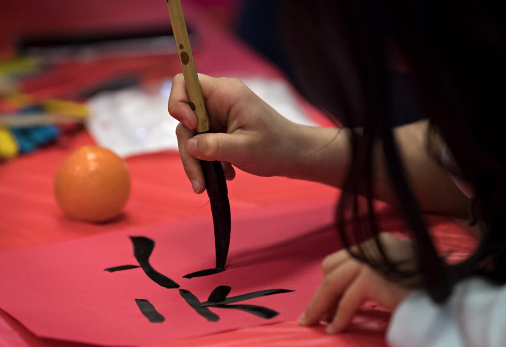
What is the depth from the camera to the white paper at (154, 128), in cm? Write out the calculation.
Edges: (87, 129), (294, 93)
True size across the view ≈ 18.4 cm
Apparent size = √((294 − 87)² + (129 − 93)²) = 210 px
Focal length ≈ 2060 px
Distance = focal length × true size / apparent size = 2060 × 18.4 / 210 = 180.5 cm
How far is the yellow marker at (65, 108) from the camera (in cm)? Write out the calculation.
Edges: (42, 104), (88, 110)
True size across the view ≈ 4.1 cm
Apparent size = √((88 − 42)² + (110 − 104)²) = 46 px
Distance = focal length × true size / apparent size = 2060 × 4.1 / 46 = 183.6 cm
